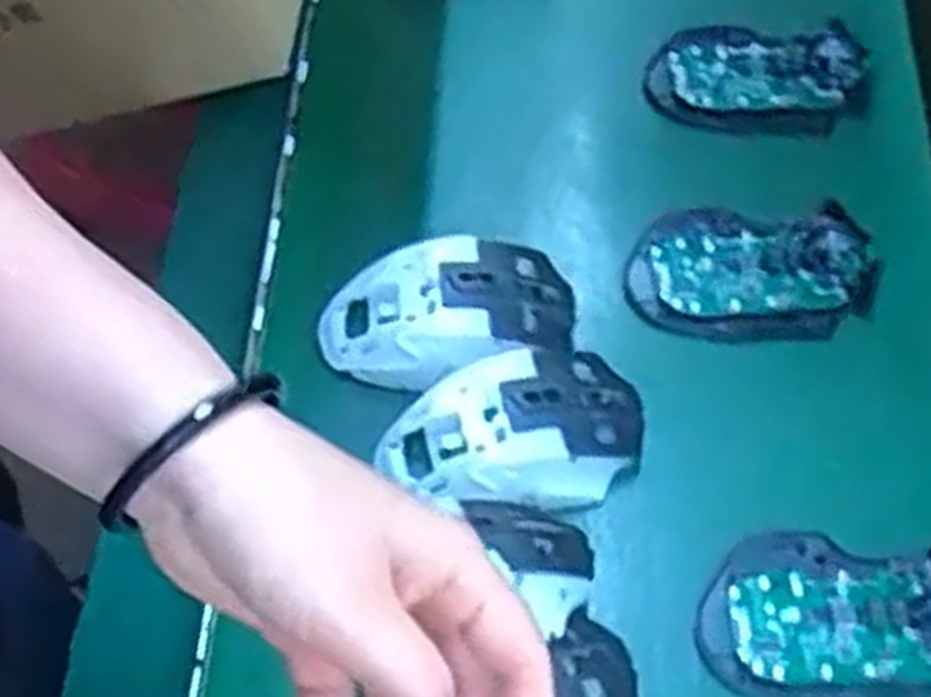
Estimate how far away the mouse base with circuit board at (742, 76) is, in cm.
68.2
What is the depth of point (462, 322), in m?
0.57
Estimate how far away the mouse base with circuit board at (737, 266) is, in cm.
61.4
